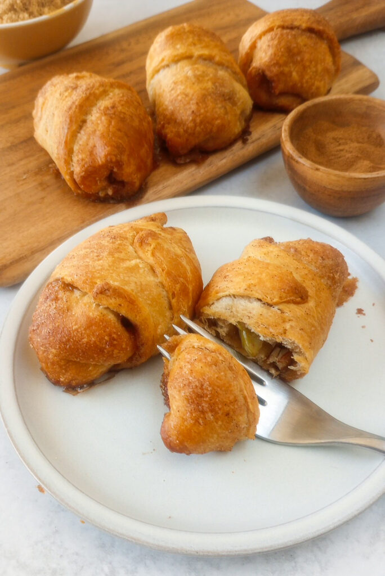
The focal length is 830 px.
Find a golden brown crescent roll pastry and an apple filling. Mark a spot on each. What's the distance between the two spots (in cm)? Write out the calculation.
Golden brown crescent roll pastry: at (114, 299), depth ≈ 38.9 cm
Apple filling: at (254, 346), depth ≈ 41.0 cm
Difference in the image plane ≈ 7.0 cm
Depth difference = 41.0 − 38.9 = 2.1 cm
Straight-line distance = √(difference in the image plane² + depth difference²) = √(7.0² + 2.1²) = 7.3 cm
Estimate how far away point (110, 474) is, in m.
0.379
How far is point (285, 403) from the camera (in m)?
0.396
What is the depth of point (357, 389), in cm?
40.8
